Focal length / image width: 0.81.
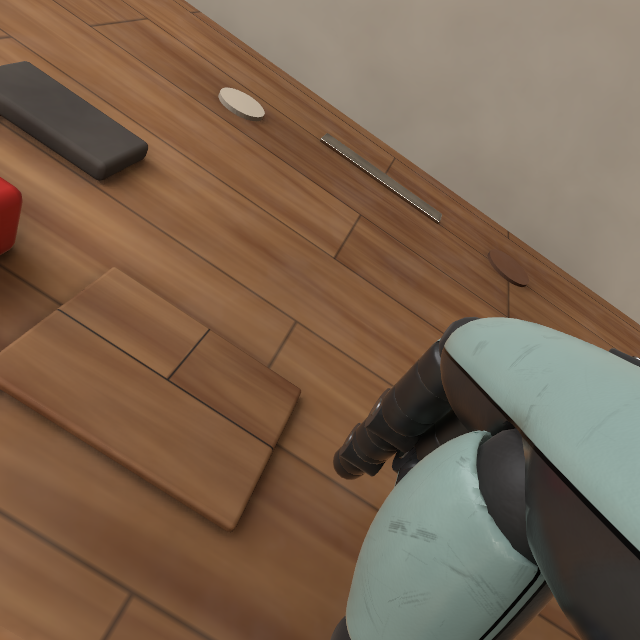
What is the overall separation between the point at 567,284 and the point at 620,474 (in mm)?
853

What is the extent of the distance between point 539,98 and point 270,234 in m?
1.274

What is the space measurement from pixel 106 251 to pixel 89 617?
0.242 m

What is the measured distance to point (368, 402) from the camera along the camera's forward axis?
0.417 meters

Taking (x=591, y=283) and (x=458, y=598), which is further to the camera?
(x=591, y=283)

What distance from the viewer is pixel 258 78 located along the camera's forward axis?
0.754m

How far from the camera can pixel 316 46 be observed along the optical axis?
1.550 m

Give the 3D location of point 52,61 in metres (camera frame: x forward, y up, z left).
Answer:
(0.514, 0.253, 0.262)

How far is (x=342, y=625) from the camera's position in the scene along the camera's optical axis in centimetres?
10.3

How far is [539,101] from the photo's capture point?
1.461 meters

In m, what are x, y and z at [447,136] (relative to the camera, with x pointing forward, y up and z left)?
(1.579, 0.553, -0.384)

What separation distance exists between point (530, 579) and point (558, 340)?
0.044 m

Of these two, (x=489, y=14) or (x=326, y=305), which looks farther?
(x=489, y=14)

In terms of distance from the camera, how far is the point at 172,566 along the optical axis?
26.4 cm

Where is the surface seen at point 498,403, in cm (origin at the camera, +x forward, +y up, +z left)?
(9.4, -1.5, -3.2)

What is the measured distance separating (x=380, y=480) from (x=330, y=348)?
4.61 inches

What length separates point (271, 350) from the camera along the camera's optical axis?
15.78 inches

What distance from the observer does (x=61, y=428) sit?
281 millimetres

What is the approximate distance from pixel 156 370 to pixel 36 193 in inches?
6.88

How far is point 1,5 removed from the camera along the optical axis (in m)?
0.535

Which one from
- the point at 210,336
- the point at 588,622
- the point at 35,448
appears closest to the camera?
the point at 588,622

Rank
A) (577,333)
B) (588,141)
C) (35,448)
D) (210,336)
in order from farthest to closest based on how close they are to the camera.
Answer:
(588,141) → (577,333) → (210,336) → (35,448)

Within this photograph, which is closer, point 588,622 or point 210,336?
point 588,622
